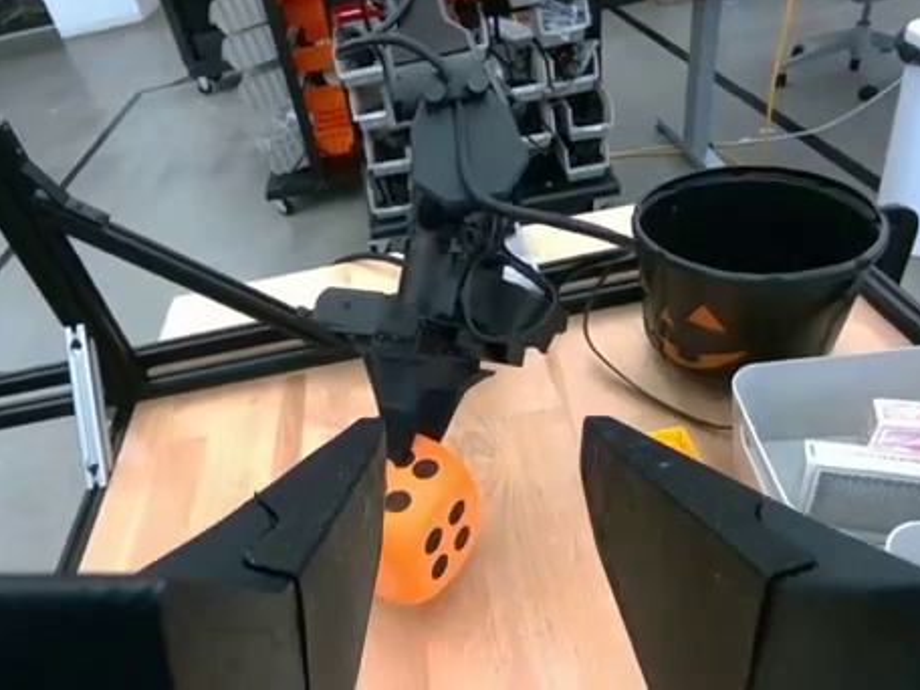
Is the small grey plastic bin @ 803,398 or the die nearer my end effector? -> The die.
